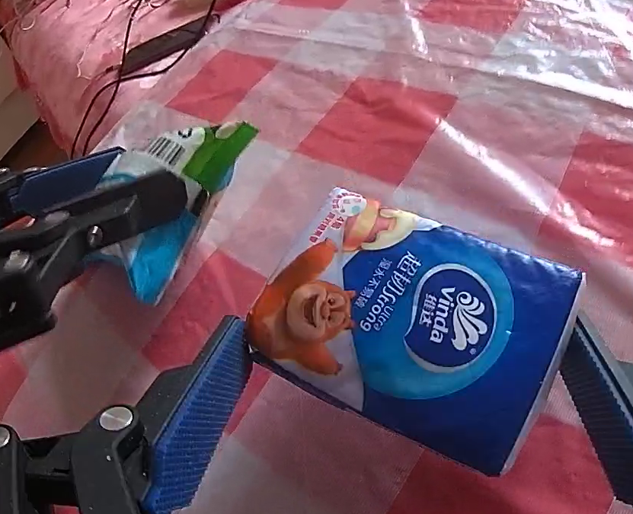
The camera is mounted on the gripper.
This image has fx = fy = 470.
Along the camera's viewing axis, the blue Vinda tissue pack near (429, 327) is 10.1 centimetres out.
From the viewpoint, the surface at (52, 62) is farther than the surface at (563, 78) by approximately 58.6 centimetres.
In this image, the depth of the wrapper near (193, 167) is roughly 16.0 centimetres.
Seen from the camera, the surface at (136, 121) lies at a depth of 27.5 centimetres.
